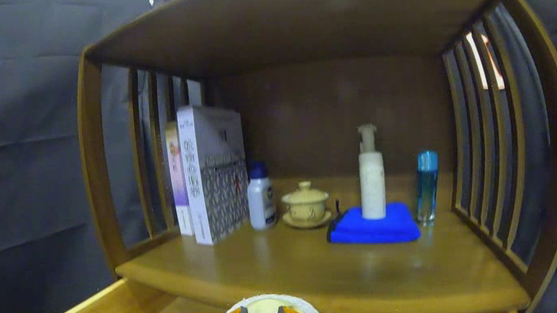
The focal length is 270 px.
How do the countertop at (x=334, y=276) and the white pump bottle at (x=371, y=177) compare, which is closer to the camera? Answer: The countertop
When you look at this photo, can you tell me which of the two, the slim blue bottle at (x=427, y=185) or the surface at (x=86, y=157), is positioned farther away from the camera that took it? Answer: The slim blue bottle at (x=427, y=185)
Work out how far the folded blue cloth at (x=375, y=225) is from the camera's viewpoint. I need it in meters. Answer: 0.372 m
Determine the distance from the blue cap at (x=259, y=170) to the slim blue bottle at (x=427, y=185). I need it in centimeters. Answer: 28.6 cm
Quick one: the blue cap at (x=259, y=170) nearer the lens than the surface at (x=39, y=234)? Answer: Yes
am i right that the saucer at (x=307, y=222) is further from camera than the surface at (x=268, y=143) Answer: No
